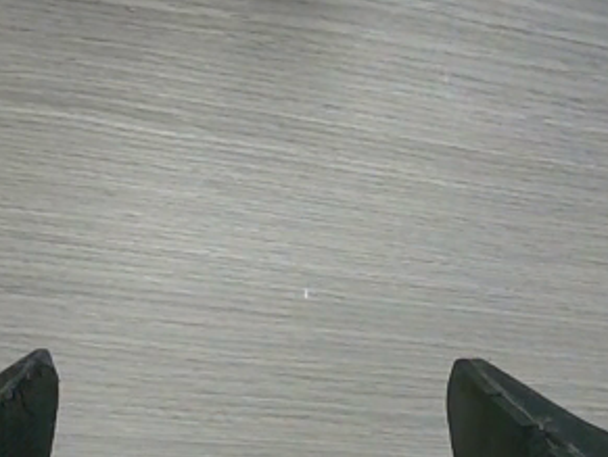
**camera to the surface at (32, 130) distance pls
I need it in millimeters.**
247 millimeters

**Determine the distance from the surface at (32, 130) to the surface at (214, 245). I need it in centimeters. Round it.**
7 centimeters

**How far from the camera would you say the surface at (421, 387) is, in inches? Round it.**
12 inches

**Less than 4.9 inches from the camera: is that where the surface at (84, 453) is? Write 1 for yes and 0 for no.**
0

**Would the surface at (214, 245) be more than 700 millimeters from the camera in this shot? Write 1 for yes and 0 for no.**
0

